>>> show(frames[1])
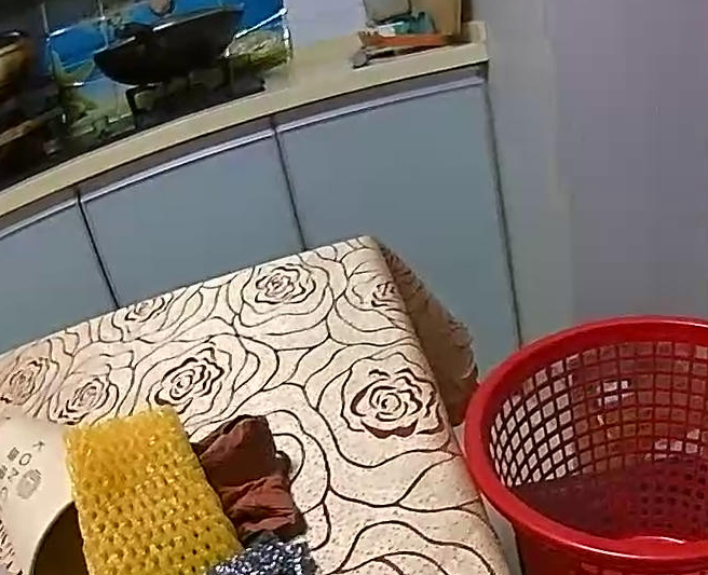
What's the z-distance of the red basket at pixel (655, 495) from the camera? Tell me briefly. Close to 0.437 meters.
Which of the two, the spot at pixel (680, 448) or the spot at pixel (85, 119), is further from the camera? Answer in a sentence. I think the spot at pixel (85, 119).
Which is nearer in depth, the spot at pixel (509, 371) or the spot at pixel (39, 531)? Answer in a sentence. The spot at pixel (39, 531) sits closer.
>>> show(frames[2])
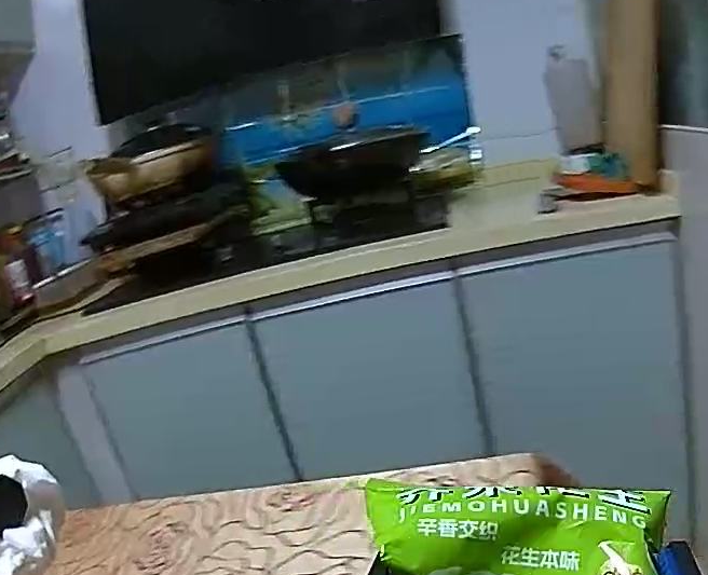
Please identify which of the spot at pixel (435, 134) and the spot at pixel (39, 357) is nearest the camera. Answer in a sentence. The closer one is the spot at pixel (39, 357).
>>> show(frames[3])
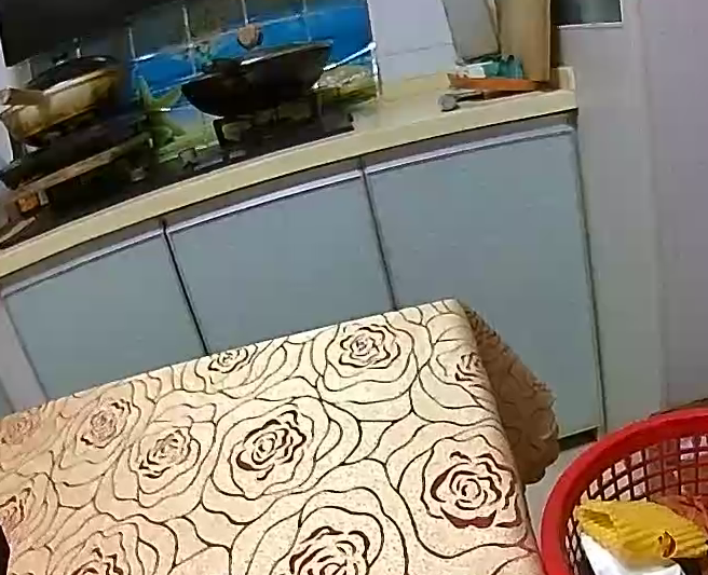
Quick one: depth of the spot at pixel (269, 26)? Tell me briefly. About 1.567 meters.
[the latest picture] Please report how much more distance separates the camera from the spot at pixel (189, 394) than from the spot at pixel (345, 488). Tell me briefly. Around 0.192 meters, I think.
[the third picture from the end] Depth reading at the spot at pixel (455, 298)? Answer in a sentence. The spot at pixel (455, 298) sits about 1.323 meters away.
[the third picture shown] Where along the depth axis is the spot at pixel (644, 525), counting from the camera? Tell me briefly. 0.327 meters from the camera.
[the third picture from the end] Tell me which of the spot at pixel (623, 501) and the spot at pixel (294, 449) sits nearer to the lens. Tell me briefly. The spot at pixel (294, 449).
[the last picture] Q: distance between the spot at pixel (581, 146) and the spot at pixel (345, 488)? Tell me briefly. Close to 0.915 meters.
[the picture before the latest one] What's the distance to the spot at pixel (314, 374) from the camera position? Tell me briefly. 1.162 meters or so.
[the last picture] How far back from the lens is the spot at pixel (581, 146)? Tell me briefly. Somewhere near 1.133 meters.
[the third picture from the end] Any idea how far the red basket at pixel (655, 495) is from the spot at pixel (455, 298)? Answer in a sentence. It's about 0.895 meters.
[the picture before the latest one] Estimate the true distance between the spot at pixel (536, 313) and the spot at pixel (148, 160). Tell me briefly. Straight line: 0.812 meters.
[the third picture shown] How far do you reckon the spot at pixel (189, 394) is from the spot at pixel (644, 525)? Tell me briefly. Just about 0.418 meters.
